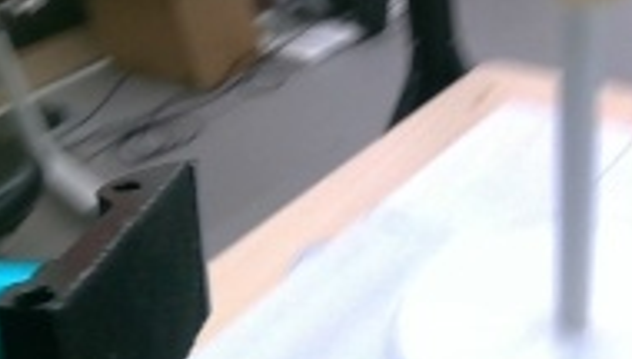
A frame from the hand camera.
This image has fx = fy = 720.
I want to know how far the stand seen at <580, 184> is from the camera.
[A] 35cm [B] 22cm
A
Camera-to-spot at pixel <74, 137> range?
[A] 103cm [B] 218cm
B
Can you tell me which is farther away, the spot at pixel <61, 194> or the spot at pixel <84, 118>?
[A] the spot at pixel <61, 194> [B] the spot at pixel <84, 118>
B
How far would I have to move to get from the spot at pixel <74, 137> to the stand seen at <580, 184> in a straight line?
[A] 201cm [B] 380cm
A
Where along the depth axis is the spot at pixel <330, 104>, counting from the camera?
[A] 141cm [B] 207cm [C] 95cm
B
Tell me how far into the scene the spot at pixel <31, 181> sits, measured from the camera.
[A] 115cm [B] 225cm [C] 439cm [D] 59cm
A
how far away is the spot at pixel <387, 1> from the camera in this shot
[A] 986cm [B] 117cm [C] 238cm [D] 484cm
C
